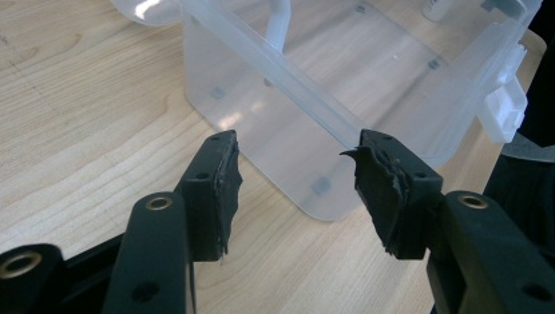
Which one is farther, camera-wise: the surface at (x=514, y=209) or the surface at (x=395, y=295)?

surface at (x=514, y=209)

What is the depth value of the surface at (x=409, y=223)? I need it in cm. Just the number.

8.0

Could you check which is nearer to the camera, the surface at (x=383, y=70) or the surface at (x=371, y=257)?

surface at (x=371, y=257)

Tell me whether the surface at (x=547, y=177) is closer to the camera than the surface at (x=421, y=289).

no

